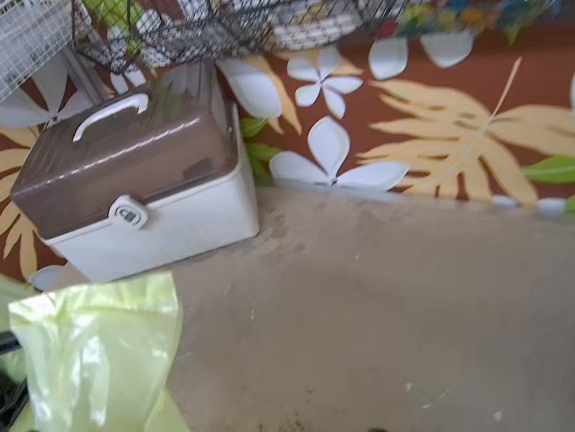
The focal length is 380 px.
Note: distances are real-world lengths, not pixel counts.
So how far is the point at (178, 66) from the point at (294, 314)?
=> roughly 41.0 cm
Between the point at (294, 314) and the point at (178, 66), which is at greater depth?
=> the point at (178, 66)
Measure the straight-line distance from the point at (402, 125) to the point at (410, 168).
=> roughly 6.7 cm
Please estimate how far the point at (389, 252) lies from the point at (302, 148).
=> roughly 21.1 cm
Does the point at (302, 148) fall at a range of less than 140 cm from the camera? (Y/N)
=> Y
